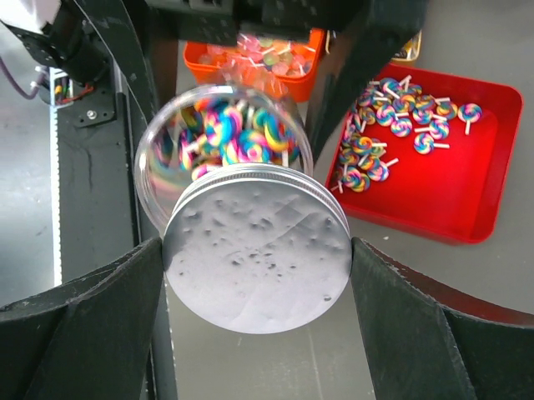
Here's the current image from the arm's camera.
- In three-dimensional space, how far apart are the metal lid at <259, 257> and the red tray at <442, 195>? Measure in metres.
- about 0.349 meters
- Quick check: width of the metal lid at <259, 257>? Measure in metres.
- about 0.080 meters
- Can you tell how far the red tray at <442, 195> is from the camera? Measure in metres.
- about 0.406 meters
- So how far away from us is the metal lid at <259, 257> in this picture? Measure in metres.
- about 0.140 meters
